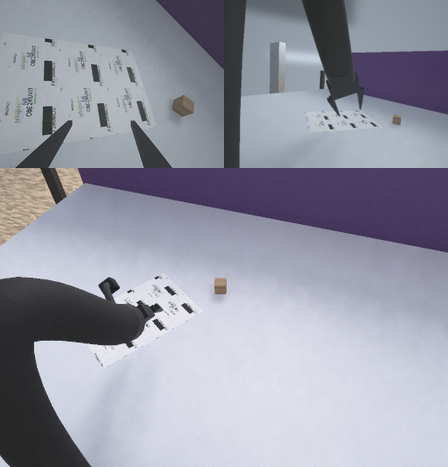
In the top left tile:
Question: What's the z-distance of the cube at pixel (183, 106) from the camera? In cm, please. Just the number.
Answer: 30.0

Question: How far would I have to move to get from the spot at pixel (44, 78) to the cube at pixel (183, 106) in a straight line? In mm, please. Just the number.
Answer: 297

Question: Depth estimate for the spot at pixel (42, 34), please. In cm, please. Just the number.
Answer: 27.8

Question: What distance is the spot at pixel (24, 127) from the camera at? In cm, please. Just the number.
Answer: 18.9

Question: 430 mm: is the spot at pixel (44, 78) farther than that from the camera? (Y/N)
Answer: N

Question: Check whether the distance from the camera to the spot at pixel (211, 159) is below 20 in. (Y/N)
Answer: Y

